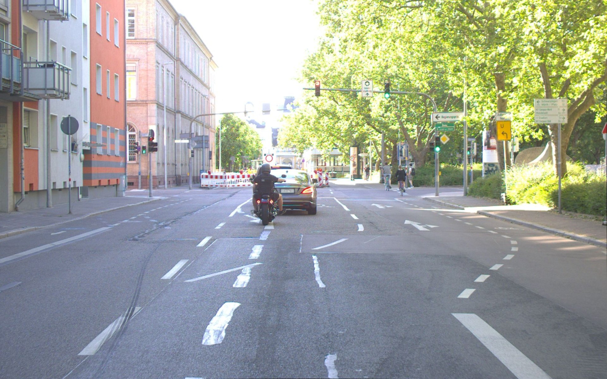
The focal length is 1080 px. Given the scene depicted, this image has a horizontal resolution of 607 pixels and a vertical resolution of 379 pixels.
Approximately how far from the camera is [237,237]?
23.4 metres

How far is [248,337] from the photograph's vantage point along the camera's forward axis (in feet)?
32.1

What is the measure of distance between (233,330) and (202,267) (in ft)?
20.9

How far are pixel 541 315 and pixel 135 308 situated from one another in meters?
4.34

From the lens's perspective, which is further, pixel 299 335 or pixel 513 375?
pixel 299 335

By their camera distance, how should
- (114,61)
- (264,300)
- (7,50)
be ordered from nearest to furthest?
(264,300) → (7,50) → (114,61)

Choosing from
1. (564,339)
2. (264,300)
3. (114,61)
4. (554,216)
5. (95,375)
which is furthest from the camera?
(114,61)

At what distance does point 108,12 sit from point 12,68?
74.2 ft

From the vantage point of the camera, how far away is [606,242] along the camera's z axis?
73.4 ft

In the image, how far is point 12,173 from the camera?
3464 cm

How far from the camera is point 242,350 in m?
9.07

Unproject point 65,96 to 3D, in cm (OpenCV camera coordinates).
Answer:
(-829, -310, 3802)

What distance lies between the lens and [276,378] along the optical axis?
7.89 meters

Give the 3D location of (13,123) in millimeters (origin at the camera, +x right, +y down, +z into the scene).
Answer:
(-9211, -1971, 34626)

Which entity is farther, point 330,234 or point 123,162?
point 123,162

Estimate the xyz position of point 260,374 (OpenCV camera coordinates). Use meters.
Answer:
(-0.31, 1.39, 8.06)

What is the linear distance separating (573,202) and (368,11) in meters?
13.1

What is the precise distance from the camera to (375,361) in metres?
8.61

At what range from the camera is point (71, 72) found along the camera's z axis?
36793 millimetres

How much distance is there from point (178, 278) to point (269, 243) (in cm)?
656

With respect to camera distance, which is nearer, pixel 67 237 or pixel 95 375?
pixel 95 375

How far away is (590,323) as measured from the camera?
1092cm

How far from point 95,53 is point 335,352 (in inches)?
1577
